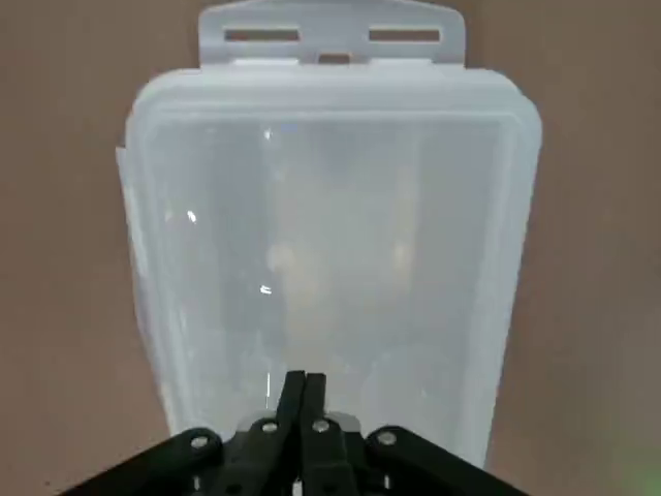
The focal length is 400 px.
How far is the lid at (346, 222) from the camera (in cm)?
25.4
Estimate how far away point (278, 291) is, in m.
0.27
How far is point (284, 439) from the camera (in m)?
0.10
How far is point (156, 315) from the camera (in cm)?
26.0
